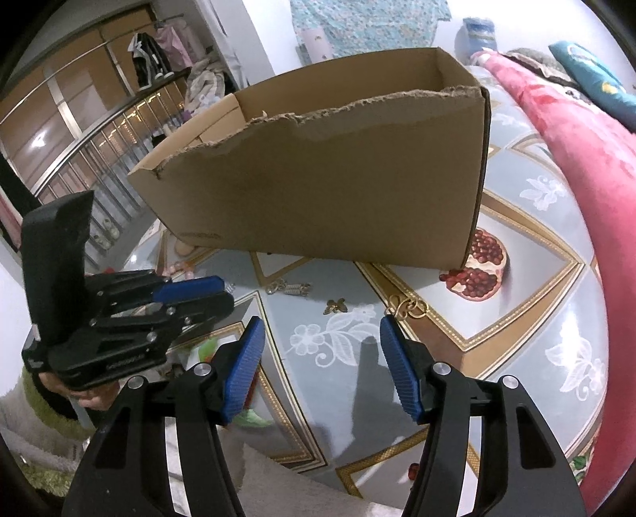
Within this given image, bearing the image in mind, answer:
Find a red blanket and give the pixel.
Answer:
(588,167)

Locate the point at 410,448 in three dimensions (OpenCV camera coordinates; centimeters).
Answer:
(4.3, 9.2, 9.0)

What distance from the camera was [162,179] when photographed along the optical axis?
156 mm

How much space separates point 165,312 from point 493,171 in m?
0.288

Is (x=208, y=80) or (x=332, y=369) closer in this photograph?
(x=332, y=369)

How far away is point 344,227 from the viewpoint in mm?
143

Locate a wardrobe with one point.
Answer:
(71,119)

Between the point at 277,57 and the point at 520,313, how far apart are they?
211.3 centimetres

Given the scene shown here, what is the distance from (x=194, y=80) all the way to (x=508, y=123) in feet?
7.681

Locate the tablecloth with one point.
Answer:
(528, 286)

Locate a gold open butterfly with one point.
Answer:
[407, 307]

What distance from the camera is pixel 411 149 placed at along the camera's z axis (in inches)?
3.44

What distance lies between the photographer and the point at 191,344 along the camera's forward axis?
0.552 ft

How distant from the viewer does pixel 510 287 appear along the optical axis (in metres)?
0.119

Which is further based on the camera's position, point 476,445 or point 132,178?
point 132,178

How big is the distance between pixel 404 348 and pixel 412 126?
8.7 cm

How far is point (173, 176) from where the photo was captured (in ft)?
0.487

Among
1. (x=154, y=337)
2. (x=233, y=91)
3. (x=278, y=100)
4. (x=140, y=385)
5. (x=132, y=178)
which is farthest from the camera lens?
(x=233, y=91)

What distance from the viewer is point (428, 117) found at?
7.3 centimetres

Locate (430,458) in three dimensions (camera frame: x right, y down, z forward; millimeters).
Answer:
(26, 48, 42)

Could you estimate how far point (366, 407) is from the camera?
11.1 centimetres
